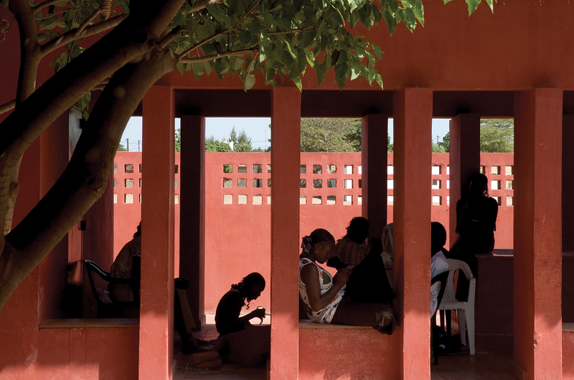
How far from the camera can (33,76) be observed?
2408 millimetres

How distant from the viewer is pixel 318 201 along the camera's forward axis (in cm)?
997

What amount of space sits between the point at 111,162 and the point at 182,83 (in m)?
2.45

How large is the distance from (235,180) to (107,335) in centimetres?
491

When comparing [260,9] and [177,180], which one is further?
[177,180]

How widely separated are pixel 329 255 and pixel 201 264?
264 centimetres

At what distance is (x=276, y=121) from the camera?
4.36 metres

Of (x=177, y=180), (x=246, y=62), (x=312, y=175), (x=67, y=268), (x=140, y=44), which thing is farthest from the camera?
(x=177, y=180)

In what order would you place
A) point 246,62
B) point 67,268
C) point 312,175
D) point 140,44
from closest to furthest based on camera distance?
point 140,44 < point 246,62 < point 67,268 < point 312,175

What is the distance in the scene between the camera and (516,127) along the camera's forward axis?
15.4ft

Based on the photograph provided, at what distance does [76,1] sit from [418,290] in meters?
3.17

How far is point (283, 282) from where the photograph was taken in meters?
4.37

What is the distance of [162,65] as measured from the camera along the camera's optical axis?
2.27 metres

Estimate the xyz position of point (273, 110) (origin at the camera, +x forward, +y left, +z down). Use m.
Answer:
(4.41, 0.11, -0.62)

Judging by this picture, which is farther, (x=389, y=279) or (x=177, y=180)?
(x=177, y=180)

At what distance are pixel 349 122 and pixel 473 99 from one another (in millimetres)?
26238

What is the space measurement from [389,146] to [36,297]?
2232 cm

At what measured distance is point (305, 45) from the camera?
110 inches

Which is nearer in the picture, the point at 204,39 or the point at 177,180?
the point at 204,39

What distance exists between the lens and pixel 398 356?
4.44m

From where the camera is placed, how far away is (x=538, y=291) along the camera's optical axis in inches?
172

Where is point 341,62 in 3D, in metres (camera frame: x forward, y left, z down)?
(2.77, -0.26, -0.63)

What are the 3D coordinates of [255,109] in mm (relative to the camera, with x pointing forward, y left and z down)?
(6715, 378, -956)
